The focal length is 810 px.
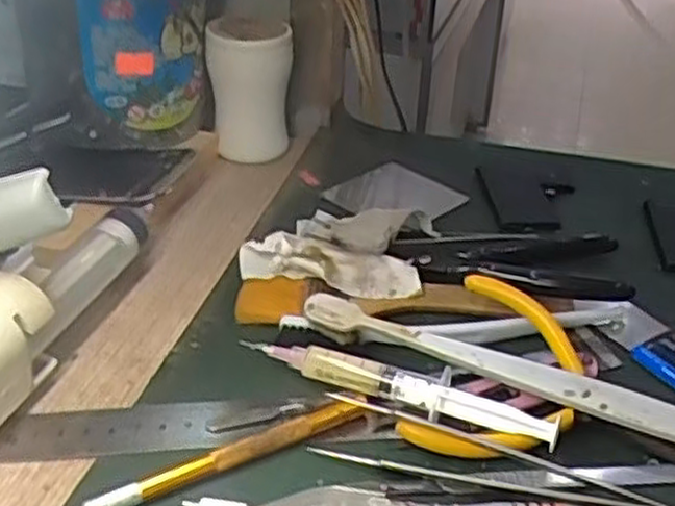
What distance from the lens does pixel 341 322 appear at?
1.185 feet

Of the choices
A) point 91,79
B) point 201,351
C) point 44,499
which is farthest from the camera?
point 91,79

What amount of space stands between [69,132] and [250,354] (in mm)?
211

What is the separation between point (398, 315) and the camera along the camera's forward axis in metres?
0.402

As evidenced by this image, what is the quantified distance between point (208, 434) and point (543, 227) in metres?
0.234

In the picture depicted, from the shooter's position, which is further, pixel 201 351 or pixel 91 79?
pixel 91 79

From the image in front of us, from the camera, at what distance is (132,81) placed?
47.9 cm

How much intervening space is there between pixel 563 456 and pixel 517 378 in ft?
0.120

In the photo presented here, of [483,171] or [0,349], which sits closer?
[0,349]

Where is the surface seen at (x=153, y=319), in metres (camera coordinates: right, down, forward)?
(-0.089, 0.032, 0.398)

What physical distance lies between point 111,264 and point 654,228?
1.002ft

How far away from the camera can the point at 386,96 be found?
0.563 m

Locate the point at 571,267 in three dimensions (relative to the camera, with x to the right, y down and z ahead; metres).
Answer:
(0.127, 0.008, 0.437)

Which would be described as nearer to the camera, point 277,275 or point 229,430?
point 229,430

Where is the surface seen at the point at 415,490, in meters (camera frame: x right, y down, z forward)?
(0.030, 0.091, 0.309)

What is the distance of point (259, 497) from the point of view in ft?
1.013

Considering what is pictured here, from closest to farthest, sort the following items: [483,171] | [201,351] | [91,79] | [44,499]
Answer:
[44,499]
[201,351]
[91,79]
[483,171]

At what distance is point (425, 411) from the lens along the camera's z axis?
335 mm

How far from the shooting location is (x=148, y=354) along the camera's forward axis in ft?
1.232

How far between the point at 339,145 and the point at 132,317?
0.713 feet

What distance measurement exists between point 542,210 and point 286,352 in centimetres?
20.0

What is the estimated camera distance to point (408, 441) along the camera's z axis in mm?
325

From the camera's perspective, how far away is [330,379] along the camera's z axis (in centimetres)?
34.7
